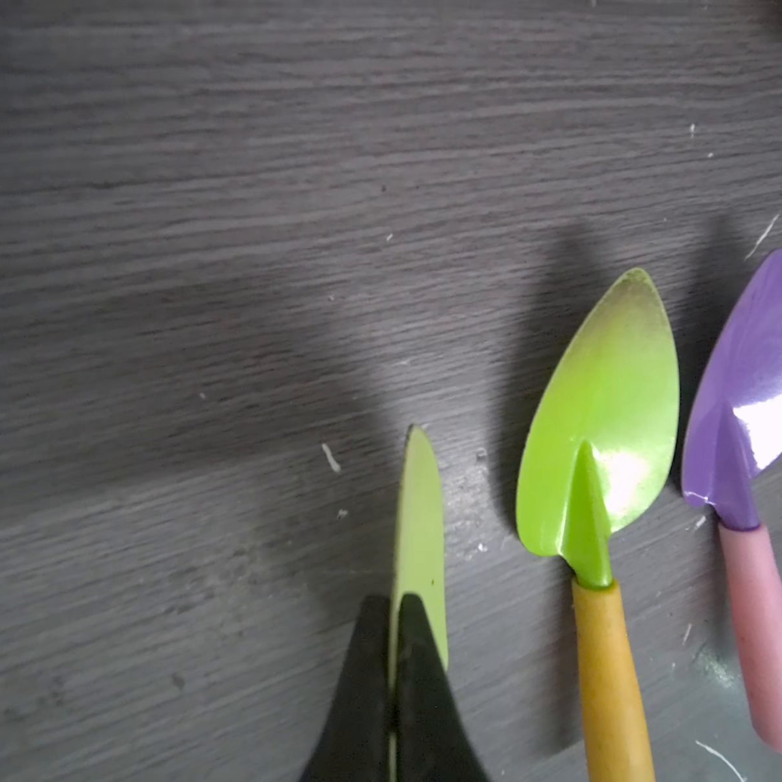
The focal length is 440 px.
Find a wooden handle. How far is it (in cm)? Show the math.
Location: (614, 721)
Endpoints: (580, 685), (636, 678)
Apparent size = √((636 - 580)² + (685 - 678)²) = 56 px
Physical size ≈ 2.0 cm
Distance = focal length · physical size / apparent size = 440 · 2.0 / 56 = 15.7 cm
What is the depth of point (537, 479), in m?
0.147
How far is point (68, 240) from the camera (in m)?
0.097
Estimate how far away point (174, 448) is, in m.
0.113
